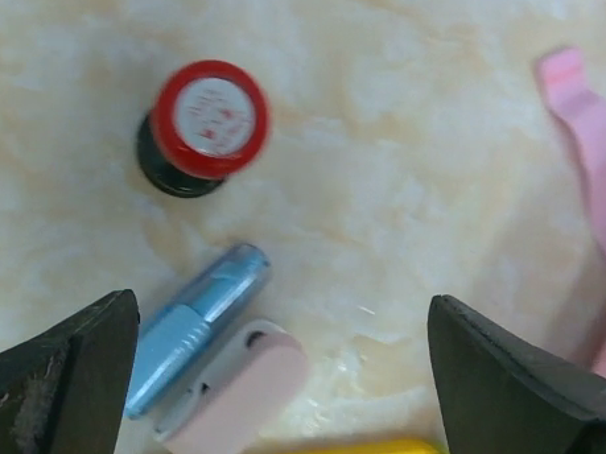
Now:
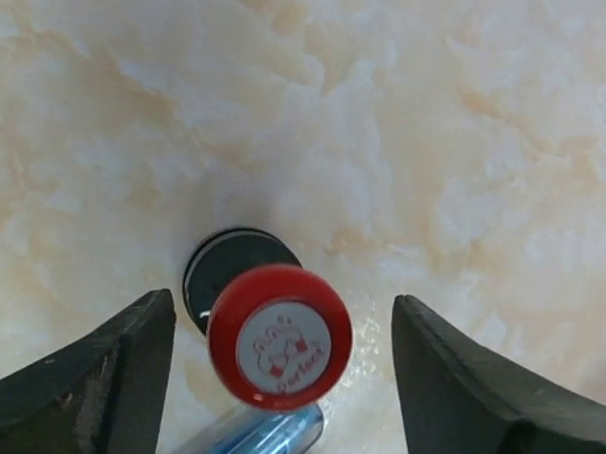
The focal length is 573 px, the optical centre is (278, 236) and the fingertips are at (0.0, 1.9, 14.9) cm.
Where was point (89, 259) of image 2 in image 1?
[53, 130]
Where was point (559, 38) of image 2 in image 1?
out of view
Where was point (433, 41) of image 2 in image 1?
out of view
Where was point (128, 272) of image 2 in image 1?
[88, 140]
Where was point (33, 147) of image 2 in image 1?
[0, 34]
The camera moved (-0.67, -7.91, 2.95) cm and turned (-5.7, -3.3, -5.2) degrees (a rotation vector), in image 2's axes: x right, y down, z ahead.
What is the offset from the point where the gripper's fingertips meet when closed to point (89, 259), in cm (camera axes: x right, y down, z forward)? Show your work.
In image 1: (53, 130)
Lens distortion: small
With the camera's turn undone = (53, 130) rotated by (5.7, 3.3, 5.2) degrees = (98, 54)
Shift in y = 54 - 259 = -205 px
Pixels from centre = 54 - 236 = -182 px
Depth = (focal length * move down - pixels from centre * move ahead) / shift = (573 * (-7.91) - (-182) * 2.95) / (-205) = (-4532.43 - (-536.9)) / (-205) = -3995.53 / (-205) = 19.5 cm
Right of the camera = (x - centre x) * depth / focal length = (89 - 278) * 19.5 / 573 = -6.4 cm
Down from the camera = (y - centre y) * depth / focal length = (259 - 236) * 19.5 / 573 = 0.8 cm
From the fingertips = (right, down, depth) - fingertips = (-6.4, 0.8, 19.5) - (0.0, 1.9, 14.9) = (-6.4, -1.1, 4.6) cm
Between the fingers? no
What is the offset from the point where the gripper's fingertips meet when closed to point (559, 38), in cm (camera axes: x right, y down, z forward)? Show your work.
In image 1: out of view, so can't triangulate
Estimated depth ~ 21.9 cm
Right of the camera = (x - centre x) * depth / focal length = (559 - 278) * 21.9 / 573 = 10.7 cm
Down from the camera = (y - centre y) * depth / focal length = (38 - 236) * 21.9 / 573 = -7.6 cm
From the fingertips = (right, down, depth) - fingertips = (10.7, -7.6, 21.9) - (0.0, 1.9, 14.9) = (10.7, -9.5, 7.0) cm
Between the fingers? no
